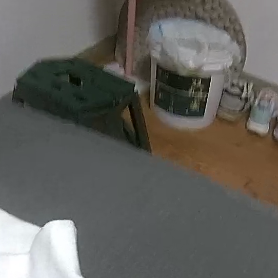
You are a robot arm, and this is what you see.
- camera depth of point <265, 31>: 1.271 meters
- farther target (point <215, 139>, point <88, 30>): point <88, 30>
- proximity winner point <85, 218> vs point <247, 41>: point <85, 218>
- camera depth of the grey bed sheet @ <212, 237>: 0.210 meters
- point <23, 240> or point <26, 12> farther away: point <26, 12>
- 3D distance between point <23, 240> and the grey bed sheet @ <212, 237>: 0.106 meters
